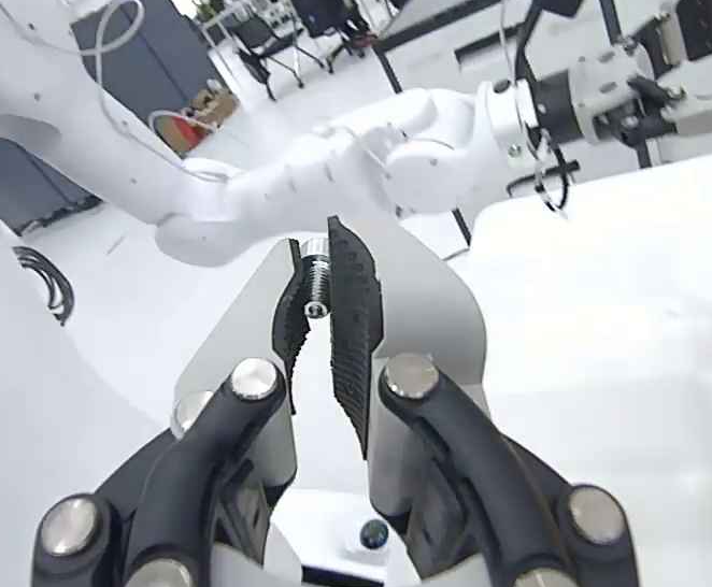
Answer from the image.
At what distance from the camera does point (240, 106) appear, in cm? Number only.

413.1

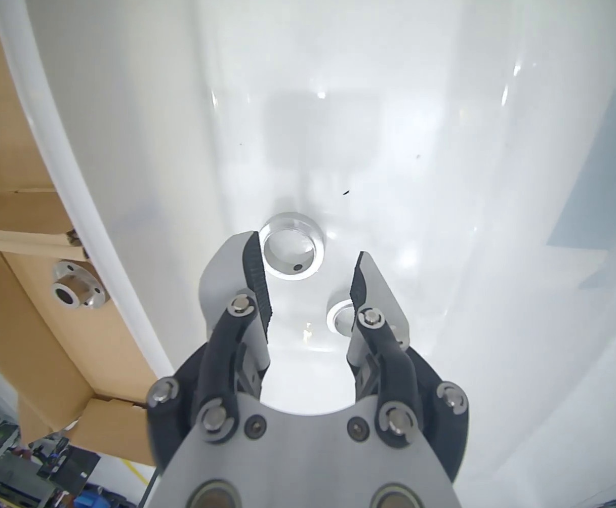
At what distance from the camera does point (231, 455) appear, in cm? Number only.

5.2

